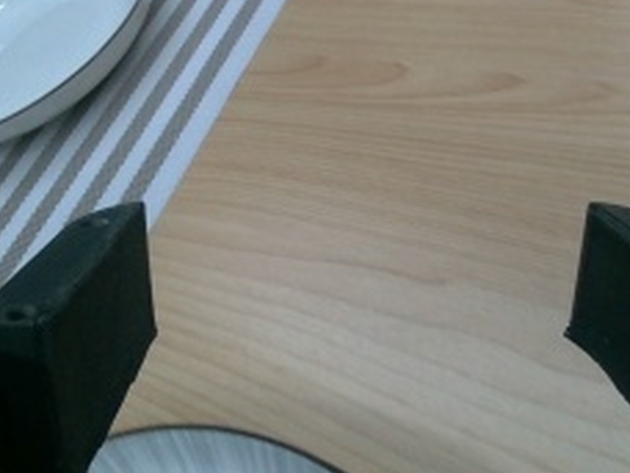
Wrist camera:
Q1. Estimate how far from the lens the surface at column 106, row 247 is.
A1. ~8.2 cm

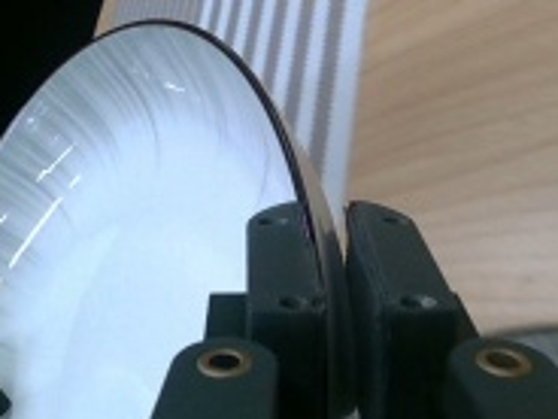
Q2. Estimate how far from the lens the surface at column 495, row 384 is.
A2. ~6.6 cm

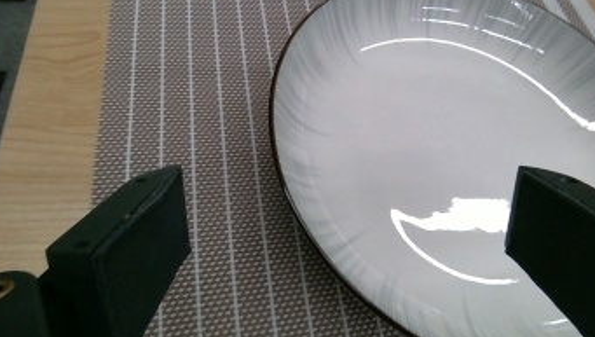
Q3. Estimate how far from the lens the surface at column 508, row 84 is.
A3. ~20.0 cm

